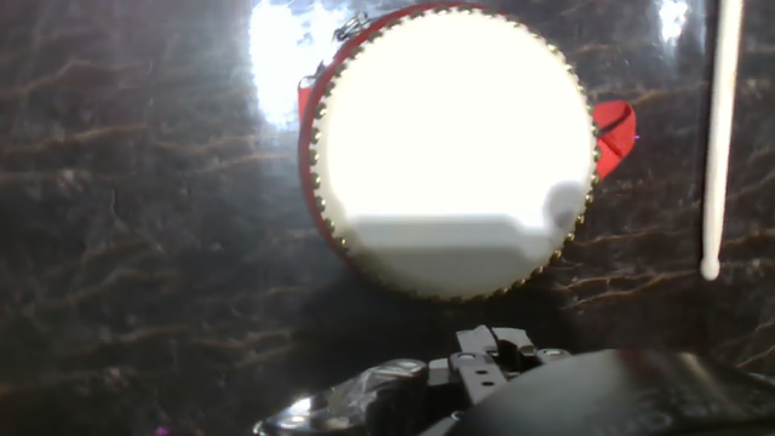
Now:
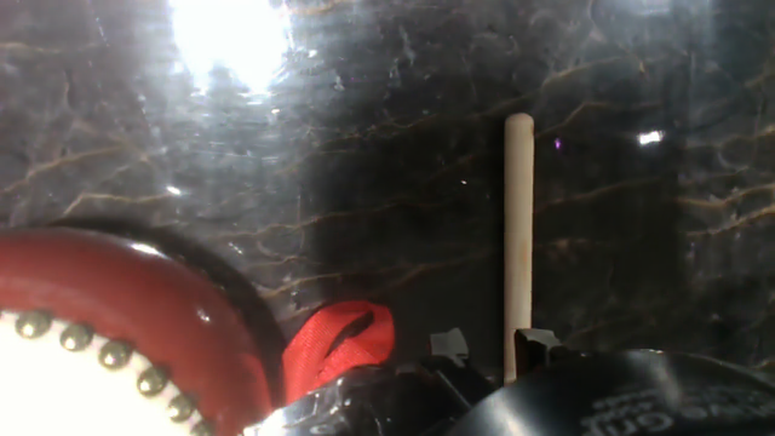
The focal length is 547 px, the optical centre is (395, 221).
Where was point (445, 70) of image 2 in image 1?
out of view
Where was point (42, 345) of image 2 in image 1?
[516, 32]
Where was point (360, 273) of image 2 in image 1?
[609, 92]
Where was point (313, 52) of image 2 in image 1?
out of view
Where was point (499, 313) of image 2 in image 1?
[703, 132]
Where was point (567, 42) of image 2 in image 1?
out of view
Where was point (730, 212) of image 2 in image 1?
out of view
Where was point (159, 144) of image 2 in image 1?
out of view
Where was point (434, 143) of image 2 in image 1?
out of view
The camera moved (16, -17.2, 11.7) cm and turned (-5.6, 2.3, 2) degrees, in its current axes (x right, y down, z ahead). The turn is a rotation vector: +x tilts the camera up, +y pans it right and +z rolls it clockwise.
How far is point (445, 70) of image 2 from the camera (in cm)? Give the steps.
Same point in image 1: out of view, so can't triangulate
Estimated depth ≈ 27.7 cm
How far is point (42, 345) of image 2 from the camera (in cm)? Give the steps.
Same point in image 1: (516, 32)
Lens distortion: small
With the camera's turn undone = (516, 32) rotated by (5.6, -2.3, -2) degrees = (490, -32)
Shift in x = 490 - 42 = 448 px
Pixels from centre = 490 - 395 = 95 px
Depth = (focal length · move right - pixels from centre · move ahead) / shift = (547 · 16 - 95 · 11.7) / 448 = (8752 - 1111.5) / 448 = 7640.5 / 448 = 17.1 cm
